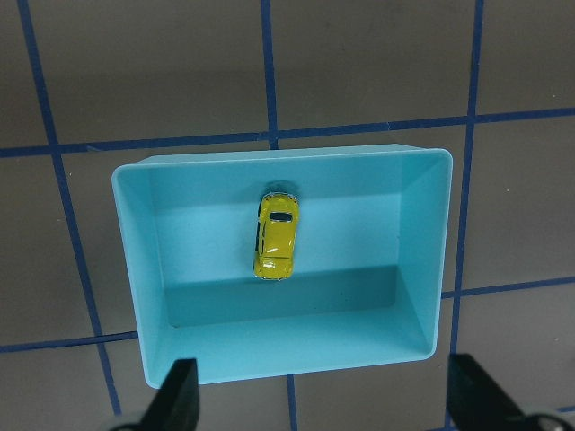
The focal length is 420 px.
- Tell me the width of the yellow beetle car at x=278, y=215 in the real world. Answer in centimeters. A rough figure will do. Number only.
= 5
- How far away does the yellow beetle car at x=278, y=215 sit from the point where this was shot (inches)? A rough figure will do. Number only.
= 19
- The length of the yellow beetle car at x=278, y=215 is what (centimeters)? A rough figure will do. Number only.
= 11
